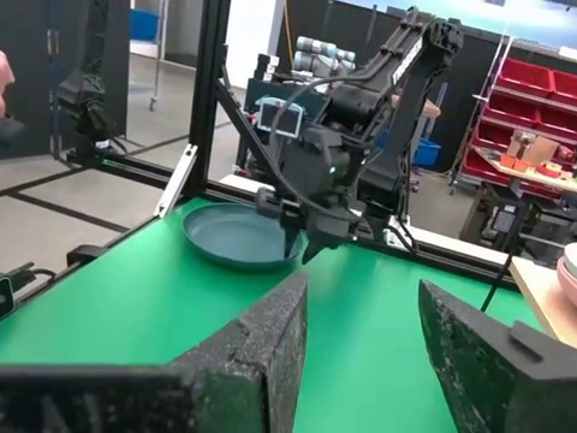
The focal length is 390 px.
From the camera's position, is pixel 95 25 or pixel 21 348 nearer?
pixel 21 348

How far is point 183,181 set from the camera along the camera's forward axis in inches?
28.48

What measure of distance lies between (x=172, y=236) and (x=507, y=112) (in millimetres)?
3669

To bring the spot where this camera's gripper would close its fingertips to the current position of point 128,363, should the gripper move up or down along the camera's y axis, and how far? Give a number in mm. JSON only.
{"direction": "down", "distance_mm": 125}

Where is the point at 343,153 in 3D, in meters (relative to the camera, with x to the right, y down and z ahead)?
(0.069, -0.078, 0.478)

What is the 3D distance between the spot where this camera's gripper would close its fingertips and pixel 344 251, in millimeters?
601

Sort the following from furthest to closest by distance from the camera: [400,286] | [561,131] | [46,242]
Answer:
[561,131]
[46,242]
[400,286]

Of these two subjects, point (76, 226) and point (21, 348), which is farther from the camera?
point (76, 226)

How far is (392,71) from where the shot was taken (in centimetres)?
52.6

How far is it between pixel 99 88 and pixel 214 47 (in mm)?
255

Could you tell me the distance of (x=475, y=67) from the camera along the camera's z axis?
3.401 metres

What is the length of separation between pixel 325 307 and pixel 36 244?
1.965 meters

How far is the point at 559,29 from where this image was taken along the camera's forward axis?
3.934 meters

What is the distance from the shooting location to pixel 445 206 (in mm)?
3413

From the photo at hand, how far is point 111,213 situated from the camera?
96.05 inches

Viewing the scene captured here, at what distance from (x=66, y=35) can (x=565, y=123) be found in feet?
13.518

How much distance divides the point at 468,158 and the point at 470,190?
1.061 ft

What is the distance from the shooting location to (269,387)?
0.065 meters

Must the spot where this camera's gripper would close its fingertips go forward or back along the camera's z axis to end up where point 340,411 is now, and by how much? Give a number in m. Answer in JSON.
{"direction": "forward", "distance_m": 0.275}

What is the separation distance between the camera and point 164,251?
0.583m

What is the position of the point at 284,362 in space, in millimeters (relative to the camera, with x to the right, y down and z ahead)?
(-1, 28, 74)

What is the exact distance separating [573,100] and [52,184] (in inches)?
165.45

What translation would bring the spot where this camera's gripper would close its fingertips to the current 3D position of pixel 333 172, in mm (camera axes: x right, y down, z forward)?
(35, -71, 351)

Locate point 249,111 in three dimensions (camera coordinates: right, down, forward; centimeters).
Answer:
(-25.7, -71.3, 265.2)

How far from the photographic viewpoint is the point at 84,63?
0.728m

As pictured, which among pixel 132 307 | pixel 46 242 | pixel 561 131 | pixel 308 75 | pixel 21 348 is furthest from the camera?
pixel 561 131

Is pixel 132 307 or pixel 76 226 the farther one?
pixel 76 226
